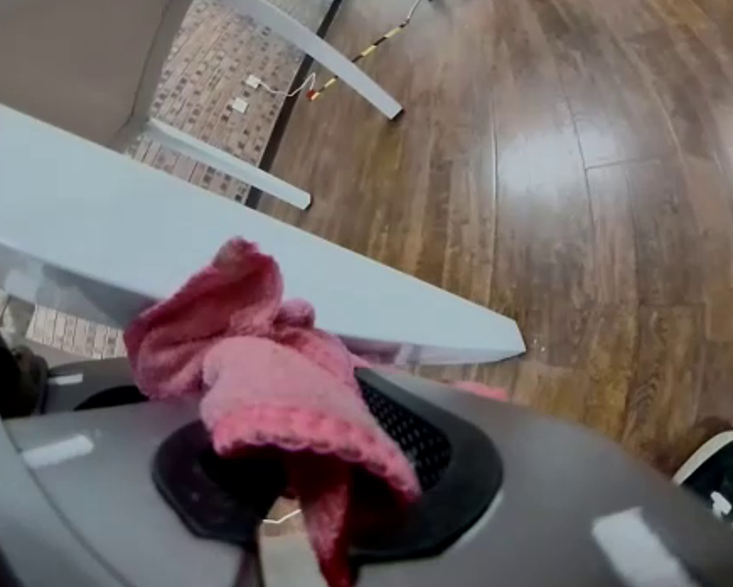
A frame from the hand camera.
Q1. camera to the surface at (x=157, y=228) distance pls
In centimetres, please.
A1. 6.6 cm

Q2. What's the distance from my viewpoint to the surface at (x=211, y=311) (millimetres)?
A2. 88 mm

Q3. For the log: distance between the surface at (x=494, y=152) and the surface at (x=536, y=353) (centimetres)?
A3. 39.0 cm

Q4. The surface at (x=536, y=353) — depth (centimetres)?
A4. 36.2 cm

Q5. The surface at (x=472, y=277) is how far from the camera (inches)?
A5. 18.1 in

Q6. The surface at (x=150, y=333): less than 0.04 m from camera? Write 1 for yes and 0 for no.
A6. 0

